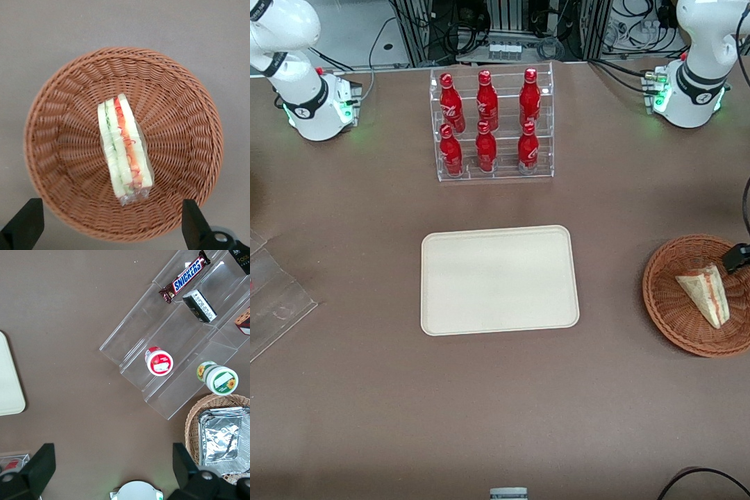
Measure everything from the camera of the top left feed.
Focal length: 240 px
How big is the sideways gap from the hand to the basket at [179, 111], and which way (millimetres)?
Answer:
Right by 90mm.
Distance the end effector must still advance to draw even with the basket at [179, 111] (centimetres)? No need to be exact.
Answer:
Approx. 23cm.
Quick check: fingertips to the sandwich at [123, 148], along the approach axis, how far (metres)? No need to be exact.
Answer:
Approx. 0.14m.
